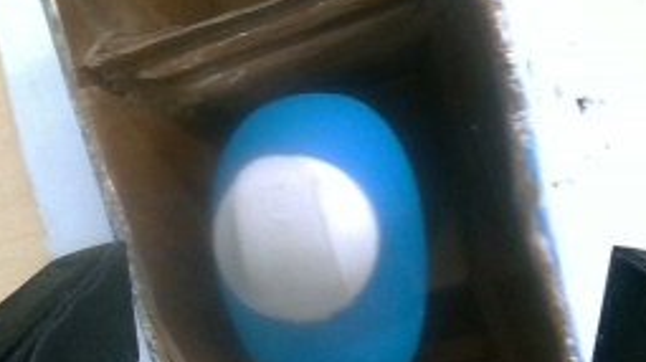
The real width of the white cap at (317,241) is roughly 3.2 cm.
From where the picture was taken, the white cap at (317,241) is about 10.2 cm away.
